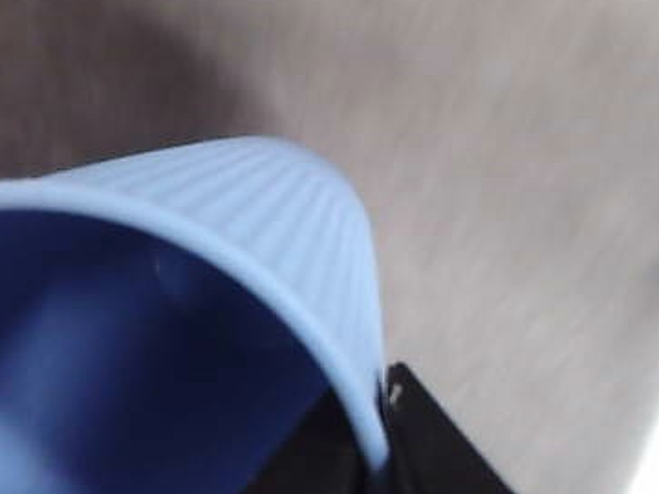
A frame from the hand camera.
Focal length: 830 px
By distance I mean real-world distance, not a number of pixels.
> How far would I have to move to get from point [156, 489] to point [518, 134] in a straight line?
approx. 0.179 meters
> If I'm looking through this camera, how far away is point [432, 333]?
approx. 0.285 meters
> how far away is point [399, 246] from the camera in this shot
approx. 0.282 meters
> Point [518, 134] or point [284, 229], farther from camera?
point [518, 134]
> How far is point [586, 348] away from point [284, 229]?
approx. 0.193 meters
